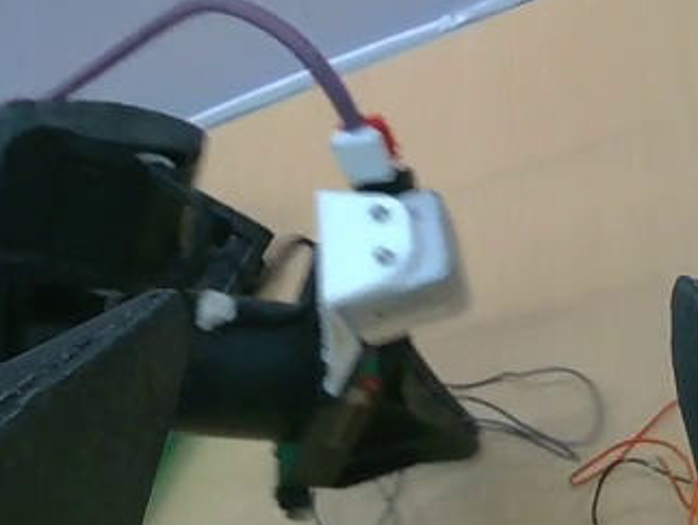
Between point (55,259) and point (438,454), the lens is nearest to point (55,259).
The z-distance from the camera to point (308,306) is 35.4cm.
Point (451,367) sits 48.9cm from the camera.
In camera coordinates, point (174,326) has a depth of 15.0cm.
